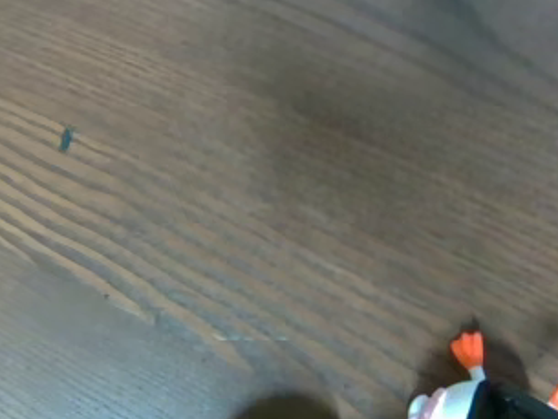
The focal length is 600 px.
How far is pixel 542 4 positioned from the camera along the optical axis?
1.208 ft

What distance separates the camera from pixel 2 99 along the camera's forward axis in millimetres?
342

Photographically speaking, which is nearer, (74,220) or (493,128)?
(74,220)

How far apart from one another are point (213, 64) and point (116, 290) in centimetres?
14.4

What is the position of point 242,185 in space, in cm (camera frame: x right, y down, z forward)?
(-2.2, -1.4, 33.9)

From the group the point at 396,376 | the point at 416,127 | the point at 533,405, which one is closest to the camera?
the point at 533,405

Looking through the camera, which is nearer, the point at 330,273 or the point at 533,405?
the point at 533,405

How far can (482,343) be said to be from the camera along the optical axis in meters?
0.320

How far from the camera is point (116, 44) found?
0.352 metres

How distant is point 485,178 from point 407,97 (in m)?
0.061

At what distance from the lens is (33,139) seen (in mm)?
338

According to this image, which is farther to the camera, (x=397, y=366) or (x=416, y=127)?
(x=416, y=127)

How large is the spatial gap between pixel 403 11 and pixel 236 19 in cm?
9.7

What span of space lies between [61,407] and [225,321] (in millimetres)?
102

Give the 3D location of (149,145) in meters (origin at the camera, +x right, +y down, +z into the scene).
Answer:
(-0.076, -0.038, 0.341)

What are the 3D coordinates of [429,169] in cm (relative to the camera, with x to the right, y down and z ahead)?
(8.0, -2.2, 34.6)

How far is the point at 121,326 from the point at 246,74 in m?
0.163

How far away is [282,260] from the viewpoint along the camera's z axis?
0.332 metres

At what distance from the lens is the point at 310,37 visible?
35.9 cm

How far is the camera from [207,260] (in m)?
0.330

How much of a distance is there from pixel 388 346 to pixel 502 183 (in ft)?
0.354

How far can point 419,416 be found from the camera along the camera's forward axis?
30.2 cm

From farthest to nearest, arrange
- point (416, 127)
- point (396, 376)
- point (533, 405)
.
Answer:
1. point (416, 127)
2. point (396, 376)
3. point (533, 405)
